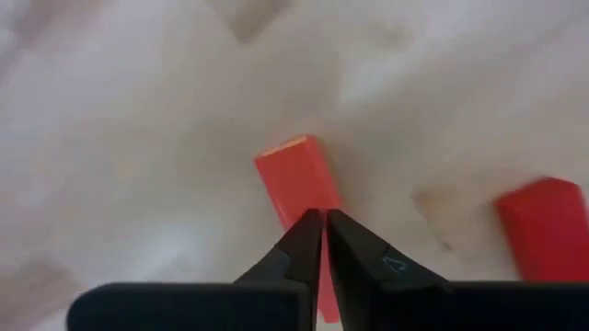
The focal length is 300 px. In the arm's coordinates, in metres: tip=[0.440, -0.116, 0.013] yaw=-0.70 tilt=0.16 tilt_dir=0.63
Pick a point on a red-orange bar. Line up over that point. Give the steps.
Red-orange bar: at (296, 179)
Going straight down, the gripper lands at: (318, 203)
Error right in the image ≈ -0.010 m
Error up in the image ≈ 0.014 m
Image right, in the arm's axes = (cos(yaw), sin(yaw)) = (cos(-0.70), sin(-0.70)) = (0.765, -0.644)
Image up, in the arm's axes = (-sin(yaw), cos(yaw)) = (0.644, 0.765)
Move = error right × image right + error up × image up = -0.010 × (0.765, -0.644) + 0.014 × (0.644, 0.765) = (0.001, 0.017) m
Target = tip + move = (0.440, -0.116) + (0.001, 0.017) = (0.441, -0.099) m
Length of the move = √(0.001² + 0.017²) = 0.017 m
Lined up before the move (within 0.02 m)? 0.017 < 0.02, so yes
